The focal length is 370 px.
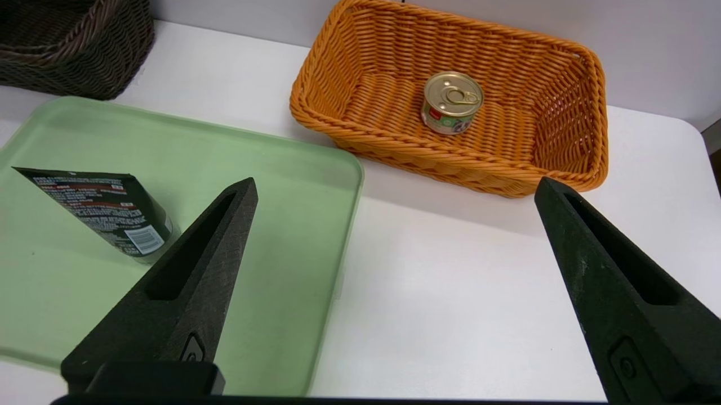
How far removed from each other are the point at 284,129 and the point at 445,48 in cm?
21.2

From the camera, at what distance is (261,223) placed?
37.0cm

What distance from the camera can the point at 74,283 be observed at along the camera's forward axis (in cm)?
33.2

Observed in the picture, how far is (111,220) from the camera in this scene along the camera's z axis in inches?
11.07

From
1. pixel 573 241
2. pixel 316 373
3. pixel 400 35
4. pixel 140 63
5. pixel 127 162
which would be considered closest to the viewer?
pixel 573 241

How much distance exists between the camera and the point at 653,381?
0.07 meters

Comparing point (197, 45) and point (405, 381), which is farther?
point (197, 45)

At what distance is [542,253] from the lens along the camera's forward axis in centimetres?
37.2

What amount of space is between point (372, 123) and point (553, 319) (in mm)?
276

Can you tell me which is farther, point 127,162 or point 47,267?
point 127,162

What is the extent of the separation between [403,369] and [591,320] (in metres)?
0.26

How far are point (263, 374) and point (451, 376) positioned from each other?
6.29 inches

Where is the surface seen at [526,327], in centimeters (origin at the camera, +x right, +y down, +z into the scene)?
(15.1, 11.3, 33.6)

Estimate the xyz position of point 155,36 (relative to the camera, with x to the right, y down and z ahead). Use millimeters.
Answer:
(-287, -233, 501)

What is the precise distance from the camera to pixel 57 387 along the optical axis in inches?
11.53

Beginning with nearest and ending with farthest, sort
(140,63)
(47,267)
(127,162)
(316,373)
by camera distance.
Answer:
(316,373)
(47,267)
(127,162)
(140,63)

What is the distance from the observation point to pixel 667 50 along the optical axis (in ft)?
1.33

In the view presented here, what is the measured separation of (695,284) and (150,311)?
0.48m

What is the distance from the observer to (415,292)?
13.66 inches

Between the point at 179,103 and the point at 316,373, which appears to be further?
the point at 179,103

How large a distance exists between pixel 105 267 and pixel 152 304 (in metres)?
0.34

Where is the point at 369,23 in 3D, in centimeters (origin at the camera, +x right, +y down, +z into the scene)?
(0.7, -21.3, 42.9)

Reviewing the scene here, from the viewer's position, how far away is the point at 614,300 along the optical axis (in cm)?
7.5
